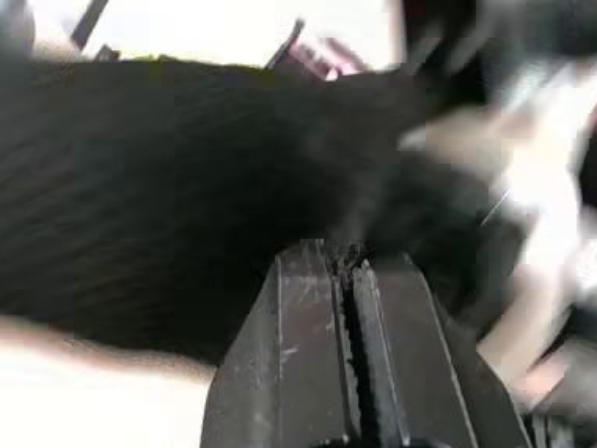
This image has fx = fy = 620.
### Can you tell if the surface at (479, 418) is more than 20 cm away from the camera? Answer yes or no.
No.

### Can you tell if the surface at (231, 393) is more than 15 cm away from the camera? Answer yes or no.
No.

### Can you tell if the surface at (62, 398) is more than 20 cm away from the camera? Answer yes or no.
No.

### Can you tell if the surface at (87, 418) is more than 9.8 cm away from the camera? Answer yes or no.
Yes.

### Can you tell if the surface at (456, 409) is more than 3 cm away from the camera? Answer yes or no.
Yes.

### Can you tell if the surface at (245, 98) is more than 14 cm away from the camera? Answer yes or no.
No.

